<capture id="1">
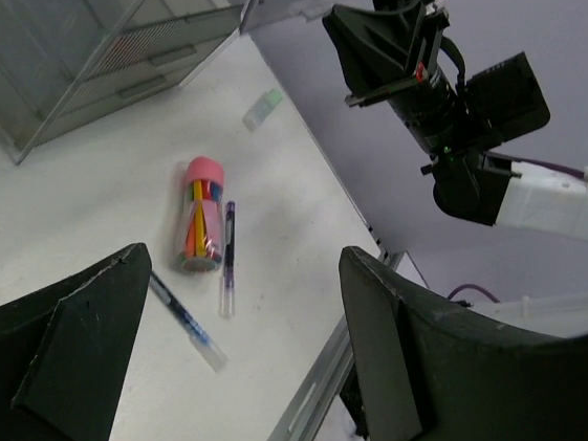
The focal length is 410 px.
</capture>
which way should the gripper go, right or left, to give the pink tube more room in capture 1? Right
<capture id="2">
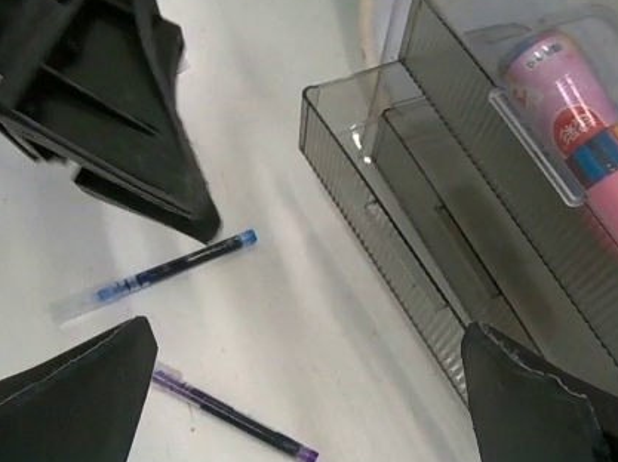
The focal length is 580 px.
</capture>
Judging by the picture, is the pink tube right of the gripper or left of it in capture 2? Right
